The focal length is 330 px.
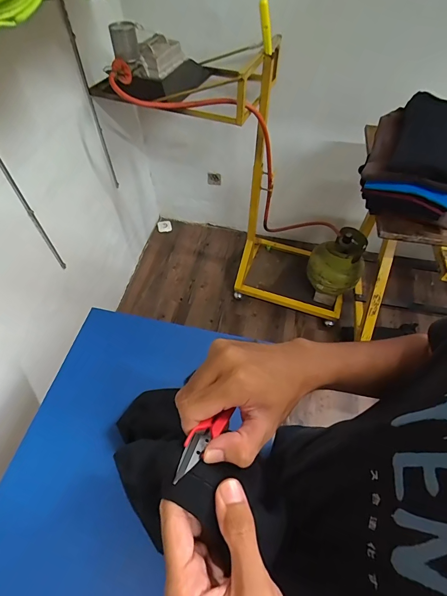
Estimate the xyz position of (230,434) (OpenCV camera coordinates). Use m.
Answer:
(0.005, 0.096, 0.233)

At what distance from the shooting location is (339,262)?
148.1 cm

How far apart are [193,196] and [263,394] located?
1904 mm

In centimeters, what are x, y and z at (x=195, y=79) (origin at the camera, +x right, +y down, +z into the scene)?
(-11.4, -90.4, 137.0)

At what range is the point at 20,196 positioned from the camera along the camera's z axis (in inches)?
39.23

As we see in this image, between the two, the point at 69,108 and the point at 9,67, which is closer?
the point at 9,67

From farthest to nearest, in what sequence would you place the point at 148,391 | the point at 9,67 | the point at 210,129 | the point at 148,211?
the point at 148,211
the point at 210,129
the point at 9,67
the point at 148,391

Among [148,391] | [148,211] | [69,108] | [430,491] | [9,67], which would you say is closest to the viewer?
[430,491]

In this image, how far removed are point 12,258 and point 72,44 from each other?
29.02 inches

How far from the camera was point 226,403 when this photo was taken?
0.241 m

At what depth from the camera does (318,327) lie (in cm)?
171.5

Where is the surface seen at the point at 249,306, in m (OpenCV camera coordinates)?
(0.140, 0.046, 1.770)

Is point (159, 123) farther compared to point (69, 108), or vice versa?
point (159, 123)

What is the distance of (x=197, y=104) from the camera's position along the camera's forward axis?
1.073 m

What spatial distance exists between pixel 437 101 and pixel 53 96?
3.811ft

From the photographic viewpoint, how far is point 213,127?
1.549 meters

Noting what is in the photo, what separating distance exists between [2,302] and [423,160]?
1358mm

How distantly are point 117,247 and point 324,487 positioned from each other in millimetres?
1512

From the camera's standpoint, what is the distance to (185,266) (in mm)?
1946

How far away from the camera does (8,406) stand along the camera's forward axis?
3.570 ft

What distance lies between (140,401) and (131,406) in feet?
0.064

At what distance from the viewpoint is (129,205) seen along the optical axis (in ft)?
5.639

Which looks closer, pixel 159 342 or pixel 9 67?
pixel 159 342
